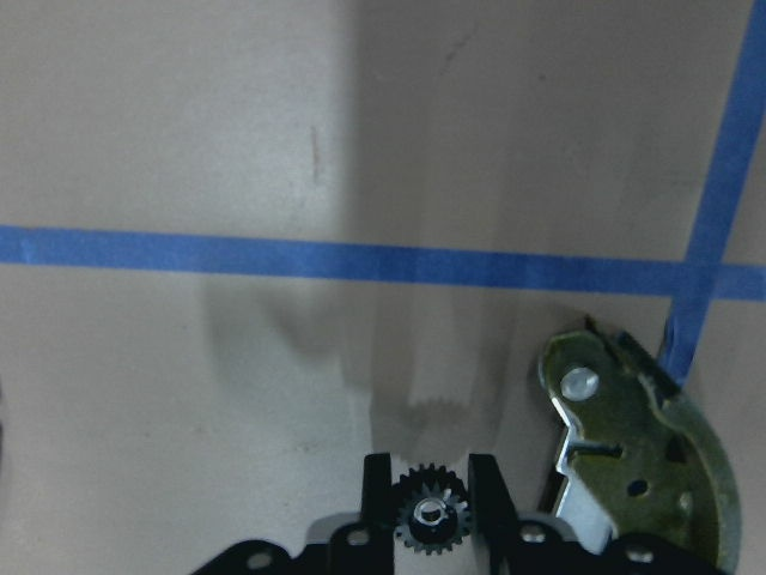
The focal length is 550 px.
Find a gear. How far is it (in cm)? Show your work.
Position in the image: (432, 496)
Edge pixels: (431, 464), (433, 551)
Size in pixels = sqrt((433 - 431)**2 + (551 - 464)**2) = 87 px
Real size ~ 2.3 cm
Distance = focal length * real size / size in pixels = 550 * 2.3 / 87 = 14.5 cm
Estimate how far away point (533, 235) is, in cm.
14.0
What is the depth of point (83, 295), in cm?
14.2
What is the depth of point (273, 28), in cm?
11.9
